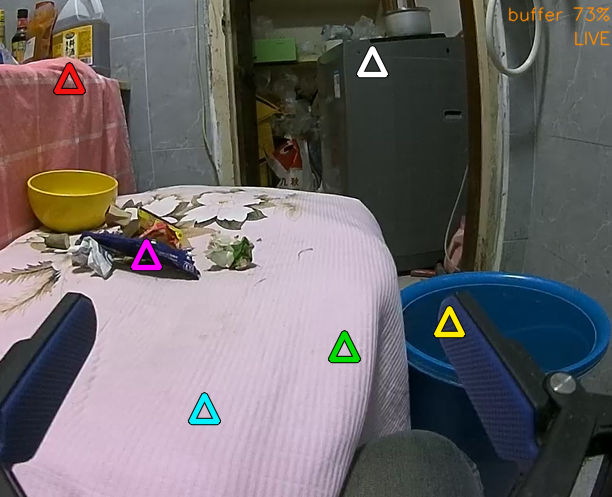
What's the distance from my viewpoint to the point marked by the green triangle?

26.9 cm

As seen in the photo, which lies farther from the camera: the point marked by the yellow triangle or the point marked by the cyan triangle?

the point marked by the cyan triangle

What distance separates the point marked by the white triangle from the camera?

118.4 cm

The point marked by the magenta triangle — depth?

34.5 cm

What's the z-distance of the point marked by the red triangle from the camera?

54.2 cm

